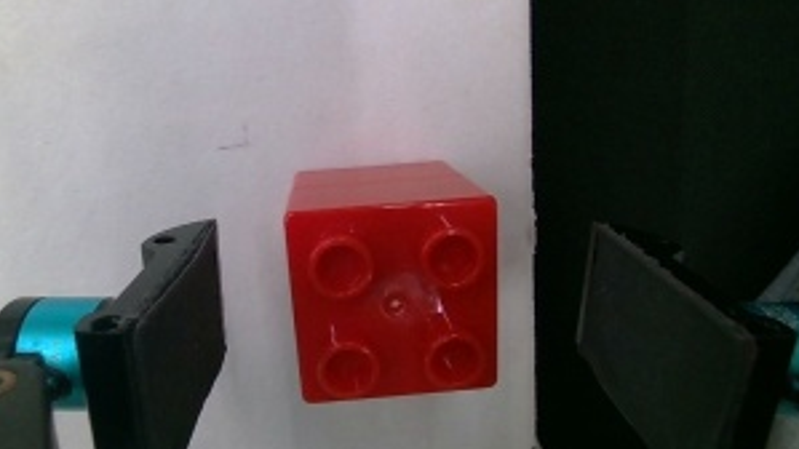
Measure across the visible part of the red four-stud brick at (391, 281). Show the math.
Actual size: about 3.0 cm
Edges: (291, 288), (496, 274)
Size in pixels = sqrt((496 - 291)^2 + (288 - 274)^2) = 205 px
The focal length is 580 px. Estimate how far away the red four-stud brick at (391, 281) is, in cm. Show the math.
Depth = focal length * actual size / size in pixels = 580 * 3.0 / 205 = 8.5 cm
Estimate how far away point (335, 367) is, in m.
0.089
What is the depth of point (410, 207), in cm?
8.3
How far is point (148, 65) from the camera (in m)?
0.117
